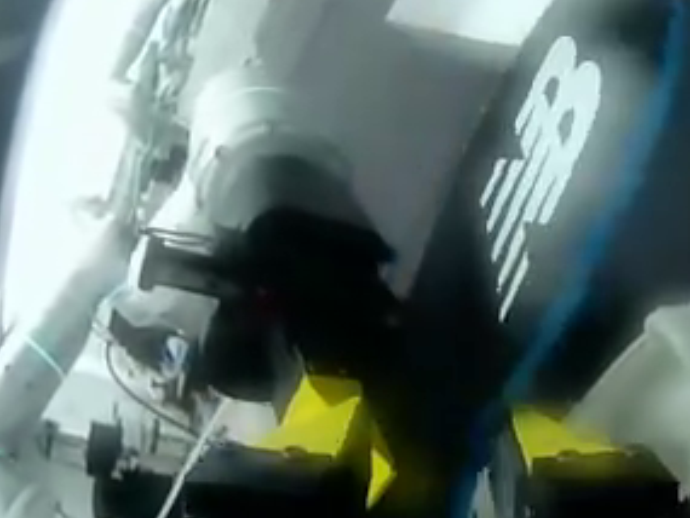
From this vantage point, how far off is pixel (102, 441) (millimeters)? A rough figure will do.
about 4282 millimetres
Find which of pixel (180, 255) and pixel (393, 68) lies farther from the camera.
pixel (393, 68)
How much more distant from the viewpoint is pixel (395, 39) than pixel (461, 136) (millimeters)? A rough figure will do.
about 300 millimetres
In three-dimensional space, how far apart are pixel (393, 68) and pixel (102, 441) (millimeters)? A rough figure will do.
about 4686 millimetres
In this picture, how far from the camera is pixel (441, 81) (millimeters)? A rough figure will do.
about 676 millimetres
